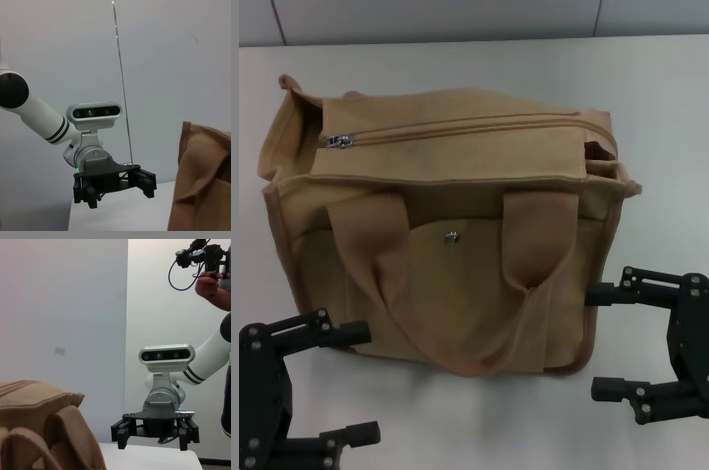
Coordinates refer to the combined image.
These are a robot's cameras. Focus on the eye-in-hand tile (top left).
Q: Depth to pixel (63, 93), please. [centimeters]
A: 84.3
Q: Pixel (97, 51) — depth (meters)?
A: 0.847
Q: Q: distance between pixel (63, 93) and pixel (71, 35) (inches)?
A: 6.6
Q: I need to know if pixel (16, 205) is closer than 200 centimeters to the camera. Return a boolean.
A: True
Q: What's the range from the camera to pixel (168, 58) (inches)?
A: 34.3
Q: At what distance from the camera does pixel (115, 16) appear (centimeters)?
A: 84.8
